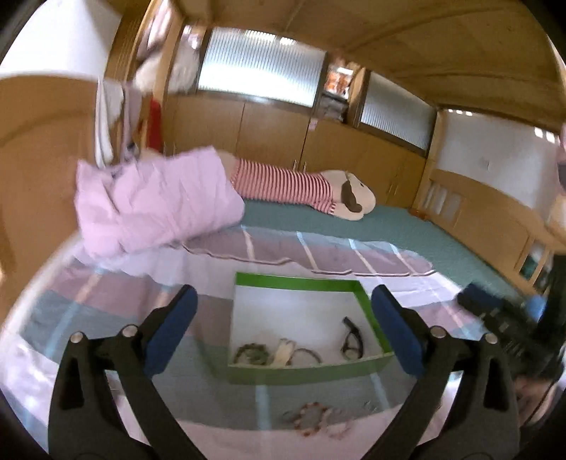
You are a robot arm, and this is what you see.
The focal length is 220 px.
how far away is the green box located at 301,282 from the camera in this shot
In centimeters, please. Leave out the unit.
44
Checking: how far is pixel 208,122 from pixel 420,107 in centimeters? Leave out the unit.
152
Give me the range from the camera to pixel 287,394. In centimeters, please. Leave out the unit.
26
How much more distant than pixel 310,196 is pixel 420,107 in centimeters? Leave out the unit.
20
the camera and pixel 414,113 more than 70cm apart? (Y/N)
Y
